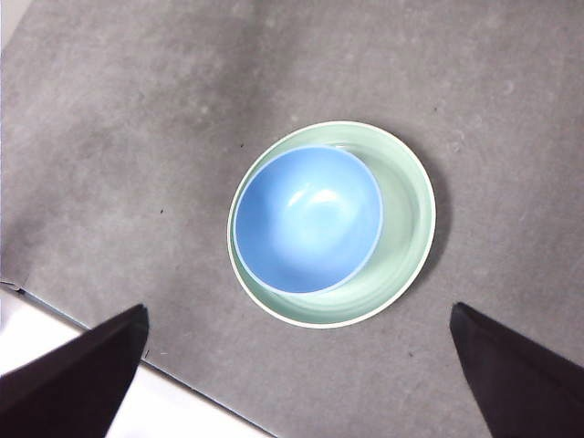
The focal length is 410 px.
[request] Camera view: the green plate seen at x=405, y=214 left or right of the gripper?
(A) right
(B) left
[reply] (A)
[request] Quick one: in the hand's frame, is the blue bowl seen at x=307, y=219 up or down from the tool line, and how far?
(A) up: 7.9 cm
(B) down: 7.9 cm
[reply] (B)
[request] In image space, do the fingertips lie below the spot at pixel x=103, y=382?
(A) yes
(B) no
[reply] (B)
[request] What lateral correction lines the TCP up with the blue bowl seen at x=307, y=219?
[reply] Right: 0.7 cm
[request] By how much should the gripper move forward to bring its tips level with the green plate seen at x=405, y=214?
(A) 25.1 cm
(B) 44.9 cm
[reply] (A)
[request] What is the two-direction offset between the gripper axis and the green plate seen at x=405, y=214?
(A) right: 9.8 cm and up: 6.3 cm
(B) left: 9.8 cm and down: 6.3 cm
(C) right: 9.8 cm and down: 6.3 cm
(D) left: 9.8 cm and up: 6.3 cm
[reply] (C)
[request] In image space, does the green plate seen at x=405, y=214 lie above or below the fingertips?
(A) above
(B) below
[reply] (A)
